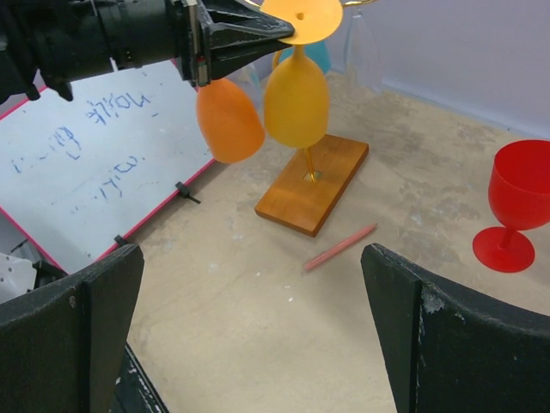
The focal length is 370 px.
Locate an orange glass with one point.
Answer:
(228, 120)

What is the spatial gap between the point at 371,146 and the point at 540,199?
1.150 feet

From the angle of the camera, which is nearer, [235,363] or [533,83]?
[235,363]

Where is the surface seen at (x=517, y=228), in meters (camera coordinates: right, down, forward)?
(0.289, 0.026, 0.456)

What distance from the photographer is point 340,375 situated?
482mm

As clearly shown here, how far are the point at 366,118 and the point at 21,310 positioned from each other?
758 mm

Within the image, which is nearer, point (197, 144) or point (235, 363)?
point (235, 363)

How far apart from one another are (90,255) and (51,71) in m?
0.44

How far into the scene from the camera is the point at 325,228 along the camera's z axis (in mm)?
627

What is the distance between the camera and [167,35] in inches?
11.96

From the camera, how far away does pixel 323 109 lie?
43.3 cm

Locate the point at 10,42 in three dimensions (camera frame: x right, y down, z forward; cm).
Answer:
(-19.8, -12.3, 26.8)

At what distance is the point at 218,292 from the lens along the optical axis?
59.8cm

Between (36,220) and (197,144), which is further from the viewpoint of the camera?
(197,144)

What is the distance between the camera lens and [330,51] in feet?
2.95

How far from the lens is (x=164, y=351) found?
21.92 inches

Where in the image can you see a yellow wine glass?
(296, 95)

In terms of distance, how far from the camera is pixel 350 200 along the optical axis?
65.0 centimetres

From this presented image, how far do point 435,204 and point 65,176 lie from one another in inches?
24.93
